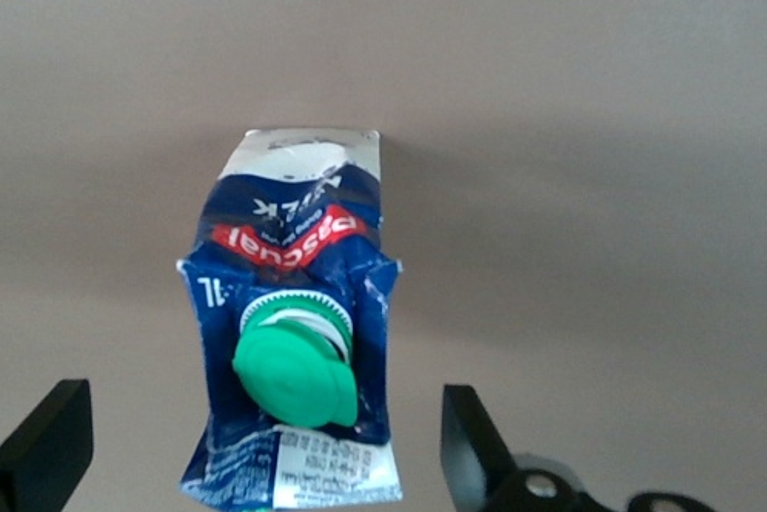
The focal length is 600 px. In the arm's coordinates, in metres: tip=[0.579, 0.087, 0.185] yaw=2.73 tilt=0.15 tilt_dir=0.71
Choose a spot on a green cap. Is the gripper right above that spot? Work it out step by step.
Green cap: at (293, 367)
Going straight down, the gripper lands at: (272, 398)
Gap right in the image ≈ 0.007 m
Gap up in the image ≈ 0.014 m
Image right, in the arm's axes = (cos(yaw), sin(yaw)) = (cos(2.73), sin(2.73)) = (-0.916, 0.400)
Image up, in the arm's axes = (-sin(yaw), cos(yaw)) = (-0.400, -0.916)
Move = gap right × image right + gap up × image up = 0.007 × (-0.916, 0.400) + 0.014 × (-0.400, -0.916) = (-0.012, -0.010) m
New position = tip + move = (0.579, 0.087) + (-0.012, -0.010) = (0.567, 0.077) m
Length of the move = √((-0.012)² + (-0.010)²) = 0.016 m
Lined up (within 0.02 m)? 0.016 < 0.02, so yes
